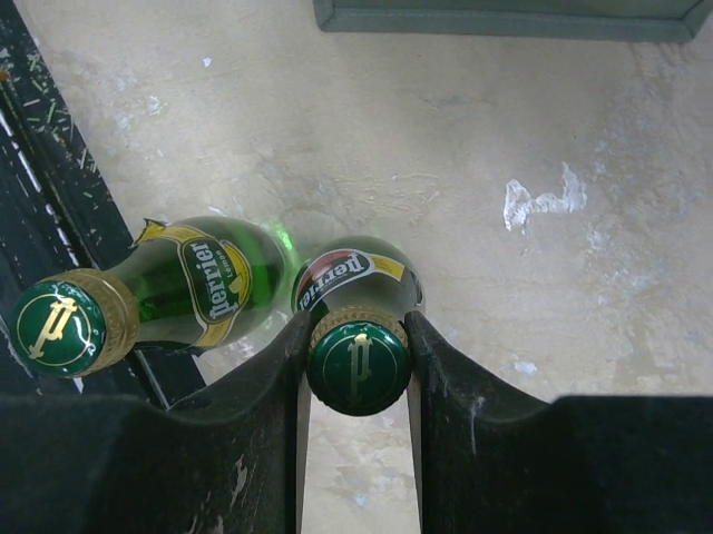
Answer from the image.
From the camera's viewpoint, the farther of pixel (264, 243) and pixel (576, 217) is pixel (576, 217).
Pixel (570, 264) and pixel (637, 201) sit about 62 mm from each other.
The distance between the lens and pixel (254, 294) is 204 mm.
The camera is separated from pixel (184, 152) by 291 mm.
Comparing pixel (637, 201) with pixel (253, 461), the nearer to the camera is pixel (253, 461).
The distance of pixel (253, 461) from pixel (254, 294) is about 143 mm.
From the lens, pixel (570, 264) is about 299 mm away.
